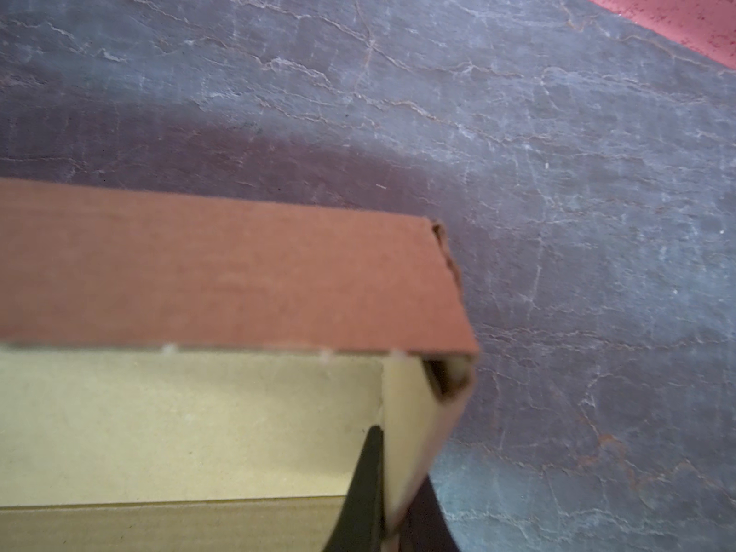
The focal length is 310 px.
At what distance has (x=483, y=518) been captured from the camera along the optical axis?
15.4 centimetres

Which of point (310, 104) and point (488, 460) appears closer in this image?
point (488, 460)

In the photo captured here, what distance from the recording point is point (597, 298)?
183 mm

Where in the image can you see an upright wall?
(188,273)

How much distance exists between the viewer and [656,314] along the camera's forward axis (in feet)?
0.604

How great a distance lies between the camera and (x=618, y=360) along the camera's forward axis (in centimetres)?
17.6

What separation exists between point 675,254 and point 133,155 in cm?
33.6

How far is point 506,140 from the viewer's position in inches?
7.85

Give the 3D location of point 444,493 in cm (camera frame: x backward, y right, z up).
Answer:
(-15.5, 3.8, -10.1)

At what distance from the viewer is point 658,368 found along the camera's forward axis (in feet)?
0.582

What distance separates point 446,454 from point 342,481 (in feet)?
0.183

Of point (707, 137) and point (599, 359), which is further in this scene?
point (707, 137)

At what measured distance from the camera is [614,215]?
0.196m

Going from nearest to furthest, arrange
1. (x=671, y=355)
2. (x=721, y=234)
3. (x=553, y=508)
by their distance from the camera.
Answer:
(x=553, y=508), (x=671, y=355), (x=721, y=234)

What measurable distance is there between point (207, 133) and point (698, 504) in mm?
338

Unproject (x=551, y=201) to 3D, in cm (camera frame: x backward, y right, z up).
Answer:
(-19.4, 11.9, 4.5)

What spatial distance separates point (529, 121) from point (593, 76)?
7.1 centimetres

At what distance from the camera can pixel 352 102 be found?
0.195 meters
